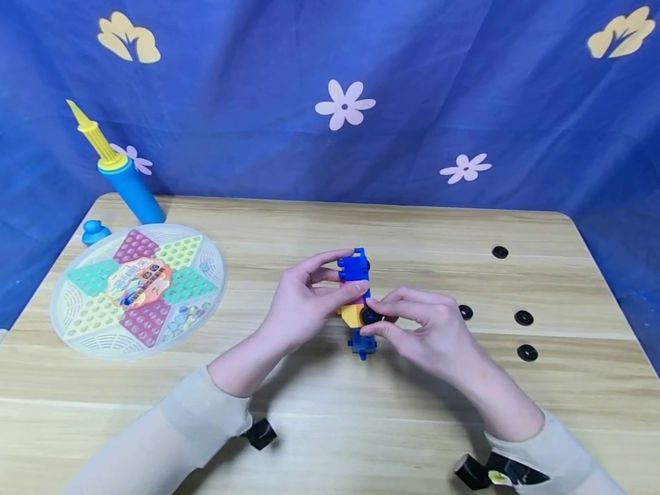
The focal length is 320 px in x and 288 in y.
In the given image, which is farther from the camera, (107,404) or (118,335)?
(118,335)

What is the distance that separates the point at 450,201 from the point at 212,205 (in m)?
0.50

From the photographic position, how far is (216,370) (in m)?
0.34

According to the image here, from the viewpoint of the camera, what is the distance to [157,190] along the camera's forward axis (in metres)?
0.67

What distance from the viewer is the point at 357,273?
1.290 feet

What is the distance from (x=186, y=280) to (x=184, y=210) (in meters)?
0.19

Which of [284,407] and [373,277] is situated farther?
[373,277]

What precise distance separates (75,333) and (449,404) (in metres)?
0.57

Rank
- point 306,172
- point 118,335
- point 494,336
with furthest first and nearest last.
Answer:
point 306,172 → point 494,336 → point 118,335

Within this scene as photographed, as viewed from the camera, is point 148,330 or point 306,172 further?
point 306,172

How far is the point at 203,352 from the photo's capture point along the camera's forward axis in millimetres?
479

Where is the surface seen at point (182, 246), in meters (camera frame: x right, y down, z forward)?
(-0.270, -0.001, 0.586)

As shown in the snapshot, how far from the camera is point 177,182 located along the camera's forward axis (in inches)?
24.33

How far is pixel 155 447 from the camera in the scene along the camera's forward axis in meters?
0.30

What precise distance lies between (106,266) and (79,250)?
0.243 feet

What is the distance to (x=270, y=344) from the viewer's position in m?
0.34

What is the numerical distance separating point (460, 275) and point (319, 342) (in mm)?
291

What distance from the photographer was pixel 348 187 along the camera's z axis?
0.66m

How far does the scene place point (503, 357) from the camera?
0.52 m

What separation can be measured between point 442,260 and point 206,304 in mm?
432

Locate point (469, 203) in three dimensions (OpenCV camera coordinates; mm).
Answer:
(298, -105, 702)

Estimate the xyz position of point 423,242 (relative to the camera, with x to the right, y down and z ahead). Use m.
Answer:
(0.184, -0.012, 0.644)

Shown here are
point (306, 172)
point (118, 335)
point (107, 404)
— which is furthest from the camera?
point (306, 172)
